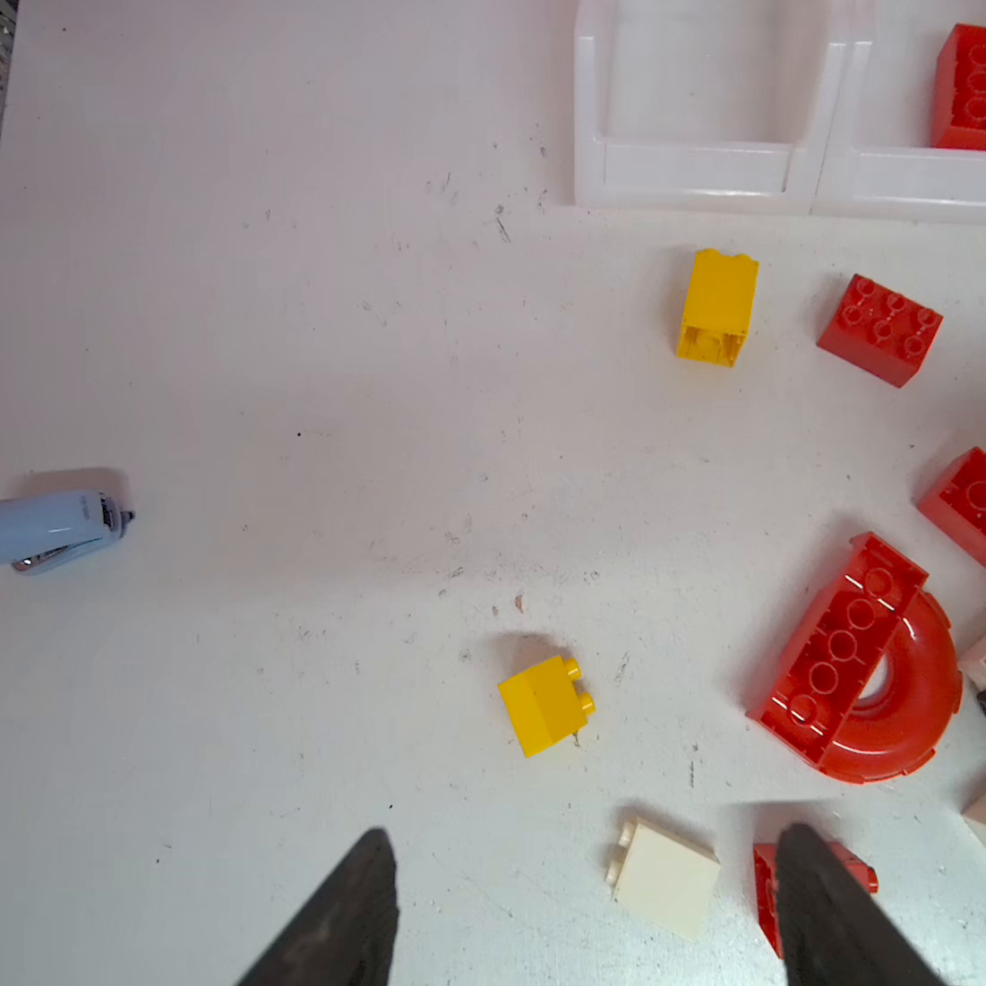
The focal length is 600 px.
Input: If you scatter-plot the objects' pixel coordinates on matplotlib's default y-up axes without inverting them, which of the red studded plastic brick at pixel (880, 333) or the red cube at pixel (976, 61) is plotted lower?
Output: The red cube.
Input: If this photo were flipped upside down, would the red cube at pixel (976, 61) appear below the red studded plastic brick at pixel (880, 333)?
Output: Yes.
